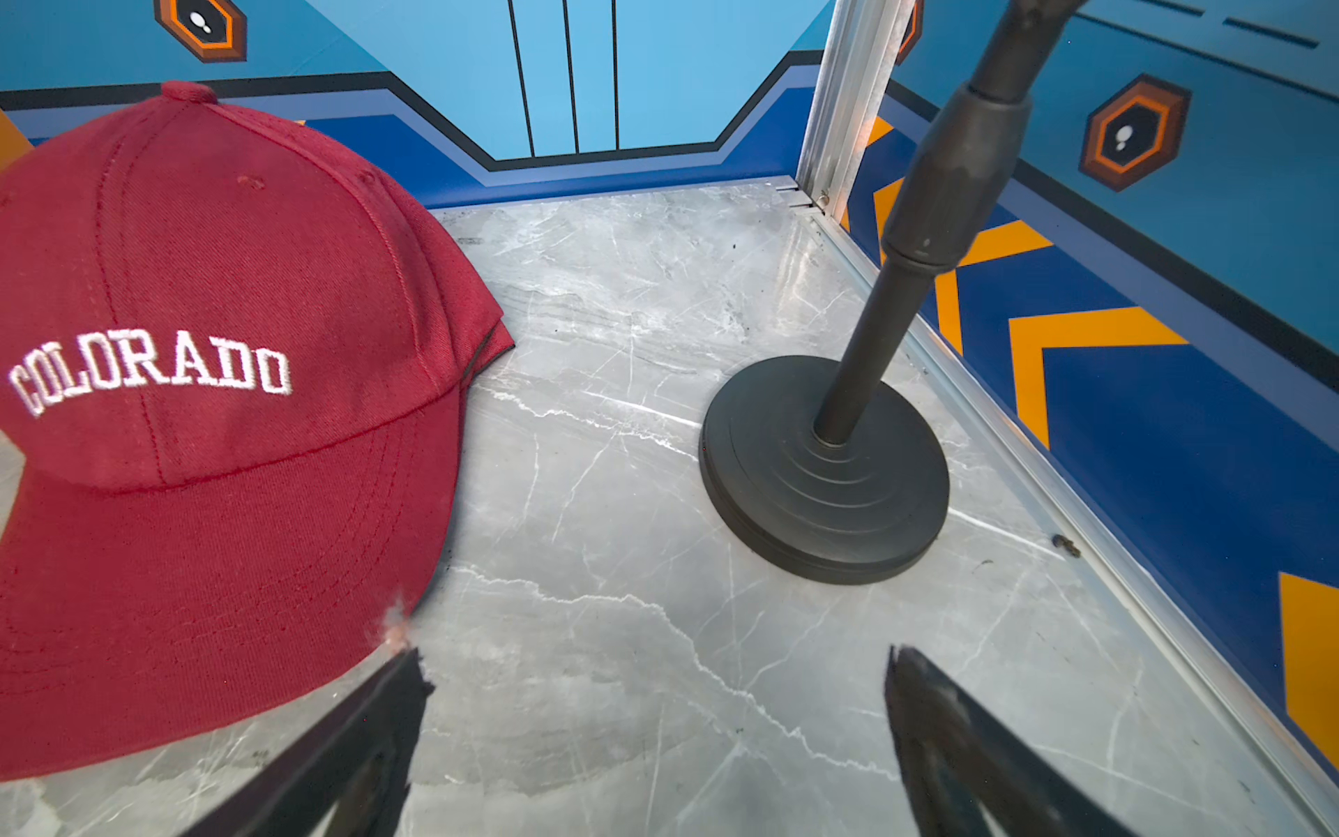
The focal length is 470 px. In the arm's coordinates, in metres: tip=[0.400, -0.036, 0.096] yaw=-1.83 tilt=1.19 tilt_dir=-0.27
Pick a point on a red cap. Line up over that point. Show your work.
Red cap: pixel (203, 361)
Where the gripper would land: (649, 749)
Offset right in the image ≈ -0.153 m
Offset up in the image ≈ 0.089 m
Image right, in the arm's axes = (cos(yaw), sin(yaw)) = (cos(-1.83), sin(-1.83)) = (-0.256, -0.967)
Image up, in the arm's axes = (-sin(yaw), cos(yaw)) = (0.967, -0.256)
Move = offset right × image right + offset up × image up = -0.153 × (-0.256, -0.967) + 0.089 × (0.967, -0.256) = (0.125, 0.125) m
New position = tip + move = (0.400, -0.036) + (0.125, 0.125) = (0.525, 0.089) m
Distance to move = √(0.125² + 0.125²) = 0.177 m
Already lined up (within 0.02 m)? 0.177 ≥ 0.02, so no
